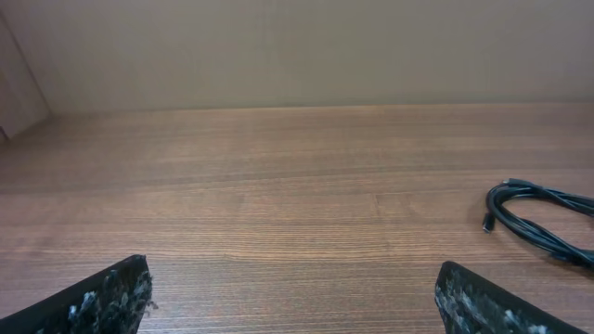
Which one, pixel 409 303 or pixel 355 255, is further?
pixel 355 255

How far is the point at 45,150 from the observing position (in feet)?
1.633

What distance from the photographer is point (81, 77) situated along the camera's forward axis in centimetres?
59.4

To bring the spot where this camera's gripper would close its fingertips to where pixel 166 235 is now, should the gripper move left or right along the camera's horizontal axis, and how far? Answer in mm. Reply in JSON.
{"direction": "left", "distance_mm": 141}

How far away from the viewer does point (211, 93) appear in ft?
1.995

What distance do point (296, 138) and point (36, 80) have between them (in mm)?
548

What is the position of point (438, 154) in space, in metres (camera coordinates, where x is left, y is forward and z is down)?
(-0.207, 0.440, -0.020)

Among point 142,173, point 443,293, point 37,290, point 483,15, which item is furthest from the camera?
point 483,15

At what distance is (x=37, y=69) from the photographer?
0.586 metres

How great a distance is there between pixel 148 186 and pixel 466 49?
1.916ft

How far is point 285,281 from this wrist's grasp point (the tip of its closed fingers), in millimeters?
190

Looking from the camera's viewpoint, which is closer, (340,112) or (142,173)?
(142,173)

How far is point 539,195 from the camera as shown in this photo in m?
0.349

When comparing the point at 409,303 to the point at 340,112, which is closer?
the point at 409,303

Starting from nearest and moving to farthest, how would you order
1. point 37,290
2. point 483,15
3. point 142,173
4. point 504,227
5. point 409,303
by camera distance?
point 409,303 → point 37,290 → point 504,227 → point 142,173 → point 483,15

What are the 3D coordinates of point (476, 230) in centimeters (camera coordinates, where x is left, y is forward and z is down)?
(-18.9, 31.4, 6.6)

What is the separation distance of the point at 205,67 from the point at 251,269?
17.10 inches

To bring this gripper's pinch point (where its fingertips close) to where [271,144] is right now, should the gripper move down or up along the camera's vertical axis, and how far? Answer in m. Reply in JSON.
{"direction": "up", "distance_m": 0.071}

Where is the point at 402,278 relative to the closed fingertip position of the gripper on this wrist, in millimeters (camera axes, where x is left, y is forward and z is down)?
(-95, 175, 66)

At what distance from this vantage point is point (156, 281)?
27.7cm

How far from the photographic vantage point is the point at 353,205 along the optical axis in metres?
0.355

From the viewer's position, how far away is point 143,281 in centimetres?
9.2

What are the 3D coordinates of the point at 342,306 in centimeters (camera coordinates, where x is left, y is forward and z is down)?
(-3.8, 25.0, 11.6)

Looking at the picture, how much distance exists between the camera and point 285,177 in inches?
15.96

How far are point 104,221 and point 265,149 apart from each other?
23.2 centimetres

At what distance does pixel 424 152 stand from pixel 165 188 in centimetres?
37.0

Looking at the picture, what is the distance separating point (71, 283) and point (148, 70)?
43.5 centimetres
